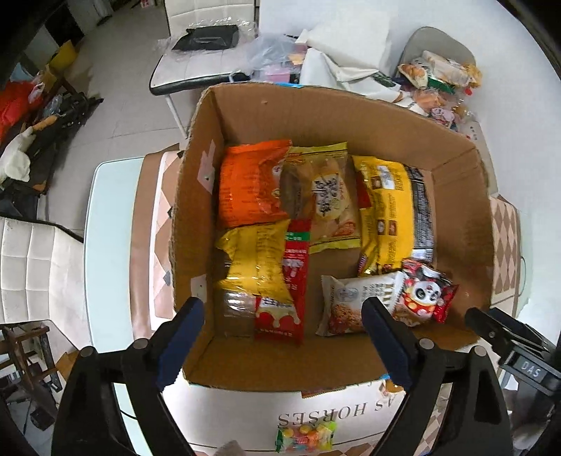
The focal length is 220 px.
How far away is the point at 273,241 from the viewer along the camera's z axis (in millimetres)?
203

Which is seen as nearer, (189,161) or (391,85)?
(189,161)

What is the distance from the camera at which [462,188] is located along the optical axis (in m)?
0.21

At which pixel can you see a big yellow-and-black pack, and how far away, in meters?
[392, 214], 0.220 meters

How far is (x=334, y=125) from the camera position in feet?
0.66

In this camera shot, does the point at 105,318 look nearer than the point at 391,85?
Yes

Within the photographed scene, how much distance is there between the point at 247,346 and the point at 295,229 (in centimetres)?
13.1

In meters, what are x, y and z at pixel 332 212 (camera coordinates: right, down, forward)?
(0.053, -0.028, 0.222)

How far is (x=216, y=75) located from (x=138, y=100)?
33.41 inches

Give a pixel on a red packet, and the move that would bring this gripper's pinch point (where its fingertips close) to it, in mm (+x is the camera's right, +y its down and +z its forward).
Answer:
(299,280), offset (18, 7, 84)

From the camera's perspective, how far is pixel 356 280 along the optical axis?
214 mm

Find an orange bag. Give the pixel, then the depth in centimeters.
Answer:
(251, 187), 19.3 centimeters

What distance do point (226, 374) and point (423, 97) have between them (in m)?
0.93

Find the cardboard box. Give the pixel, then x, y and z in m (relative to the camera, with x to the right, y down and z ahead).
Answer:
(252,116), at (-0.029, -0.122, 0.190)

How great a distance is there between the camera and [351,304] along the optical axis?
0.21m

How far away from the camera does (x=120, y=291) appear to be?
22.5 centimetres

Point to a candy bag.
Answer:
[305,436]

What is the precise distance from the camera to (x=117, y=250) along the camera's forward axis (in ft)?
0.75

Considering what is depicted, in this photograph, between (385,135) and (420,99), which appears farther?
(420,99)

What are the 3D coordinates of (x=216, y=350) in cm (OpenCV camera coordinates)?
(-6.4, 10.9, 18.4)

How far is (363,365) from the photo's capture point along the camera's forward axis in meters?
0.16

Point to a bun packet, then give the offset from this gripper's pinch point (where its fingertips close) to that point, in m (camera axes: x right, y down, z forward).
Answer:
(325,196), offset (0.044, -0.077, 0.080)

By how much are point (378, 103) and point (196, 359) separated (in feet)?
0.92
